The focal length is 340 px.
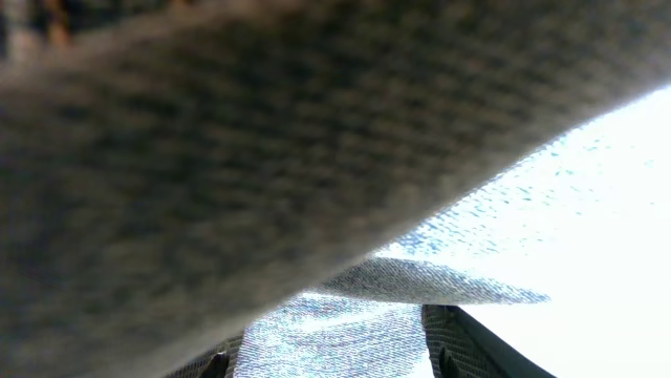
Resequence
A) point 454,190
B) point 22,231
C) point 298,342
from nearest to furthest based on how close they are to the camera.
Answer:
point 22,231 → point 454,190 → point 298,342

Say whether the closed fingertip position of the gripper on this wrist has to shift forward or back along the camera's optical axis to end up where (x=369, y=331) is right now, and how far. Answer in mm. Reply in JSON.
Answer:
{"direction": "forward", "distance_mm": 21}

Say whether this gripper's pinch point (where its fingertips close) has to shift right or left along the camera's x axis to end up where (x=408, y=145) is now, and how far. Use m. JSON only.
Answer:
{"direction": "right", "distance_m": 0.017}

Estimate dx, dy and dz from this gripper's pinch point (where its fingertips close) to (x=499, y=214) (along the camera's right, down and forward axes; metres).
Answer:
(0.051, -0.026, 0.008)

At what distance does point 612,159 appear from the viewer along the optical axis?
0.327 feet

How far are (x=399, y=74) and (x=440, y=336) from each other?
0.205 ft

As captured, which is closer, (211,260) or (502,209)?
(211,260)

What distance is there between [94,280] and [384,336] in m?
0.089

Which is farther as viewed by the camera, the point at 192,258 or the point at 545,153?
the point at 545,153

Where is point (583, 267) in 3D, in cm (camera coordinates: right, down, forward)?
(8.8, 2.8, 12.0)

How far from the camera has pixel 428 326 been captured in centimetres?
9.4

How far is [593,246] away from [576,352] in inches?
2.40

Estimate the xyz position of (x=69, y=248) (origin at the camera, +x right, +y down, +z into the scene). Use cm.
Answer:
(-4.8, 1.1, 6.1)

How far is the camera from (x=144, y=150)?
0.062 meters

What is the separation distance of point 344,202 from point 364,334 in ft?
0.209

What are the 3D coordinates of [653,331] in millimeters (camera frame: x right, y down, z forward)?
(138, 61, 147)

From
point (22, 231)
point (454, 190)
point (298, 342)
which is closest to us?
point (22, 231)

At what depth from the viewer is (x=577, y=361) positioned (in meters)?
0.149

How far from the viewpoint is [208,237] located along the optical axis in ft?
0.220

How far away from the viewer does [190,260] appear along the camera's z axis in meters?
0.067

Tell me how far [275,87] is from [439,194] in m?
0.046

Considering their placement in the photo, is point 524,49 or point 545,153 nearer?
point 524,49

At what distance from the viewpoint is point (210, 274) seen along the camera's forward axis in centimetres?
6.9

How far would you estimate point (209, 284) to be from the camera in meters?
0.069

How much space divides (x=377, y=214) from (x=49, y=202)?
6.3 cm

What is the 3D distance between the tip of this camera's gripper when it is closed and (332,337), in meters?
0.026

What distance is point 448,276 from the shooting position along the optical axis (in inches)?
4.35
